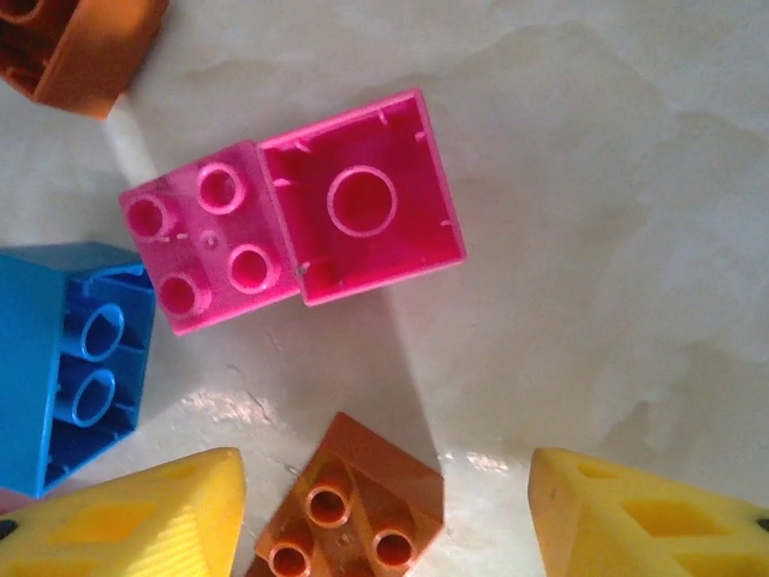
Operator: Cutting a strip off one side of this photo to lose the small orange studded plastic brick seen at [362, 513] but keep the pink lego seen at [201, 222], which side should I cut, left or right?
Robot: right
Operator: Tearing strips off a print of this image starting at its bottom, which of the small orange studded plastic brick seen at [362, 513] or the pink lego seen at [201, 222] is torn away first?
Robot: the small orange studded plastic brick
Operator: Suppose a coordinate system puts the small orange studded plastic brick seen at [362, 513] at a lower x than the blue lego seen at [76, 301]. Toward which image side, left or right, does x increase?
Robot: left
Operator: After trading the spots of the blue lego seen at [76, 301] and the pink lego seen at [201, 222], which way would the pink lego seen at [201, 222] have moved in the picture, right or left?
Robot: left
